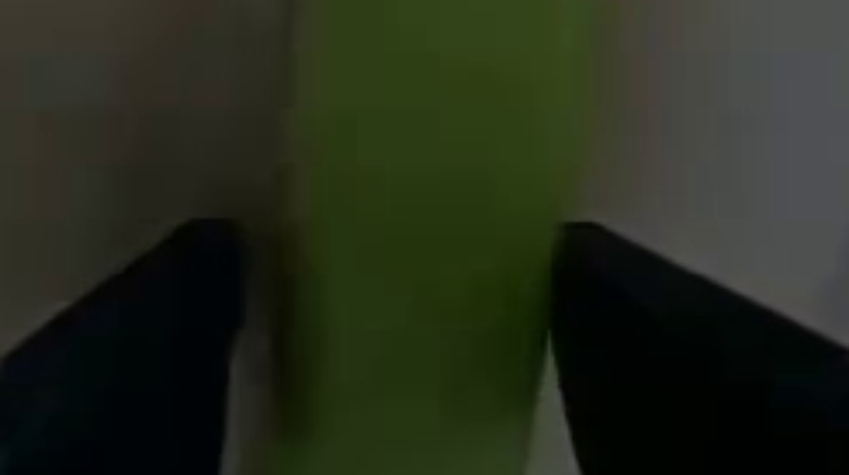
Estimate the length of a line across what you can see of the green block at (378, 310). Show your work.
True size ~ 2.3 cm
Edges: (286, 303), (545, 323)
Apparent size = sqrt((545 - 286)**2 + (323 - 303)**2) = 260 px
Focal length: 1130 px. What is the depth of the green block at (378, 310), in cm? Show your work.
Depth = focal length * true size / apparent size = 1130 * 2.3 / 260 = 10.0 cm
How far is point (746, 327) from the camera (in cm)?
7.9
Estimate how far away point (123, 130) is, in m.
0.094
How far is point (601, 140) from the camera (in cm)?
10.0
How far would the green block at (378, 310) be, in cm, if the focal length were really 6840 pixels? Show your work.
Depth = focal length * true size / apparent size = 6840 * 2.3 / 260 = 60.5 cm
